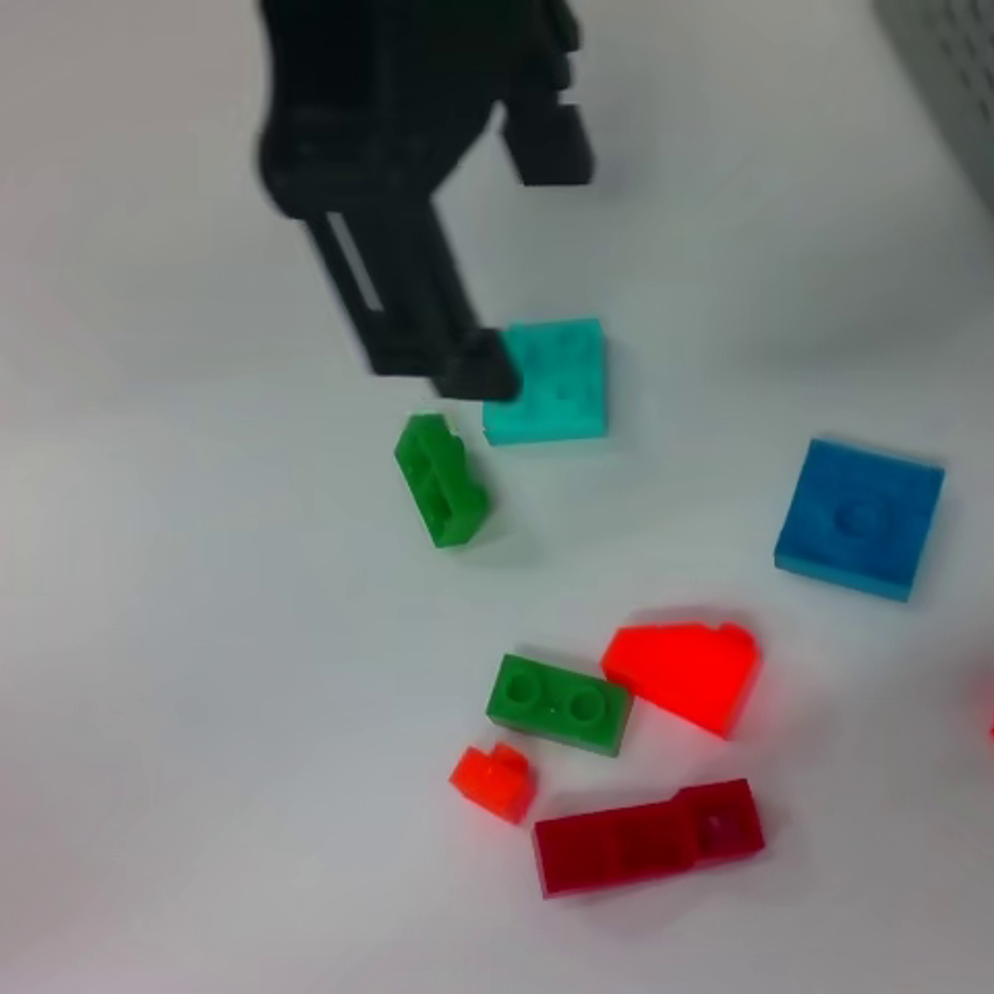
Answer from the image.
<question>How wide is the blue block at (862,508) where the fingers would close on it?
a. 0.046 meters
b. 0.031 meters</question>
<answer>b</answer>
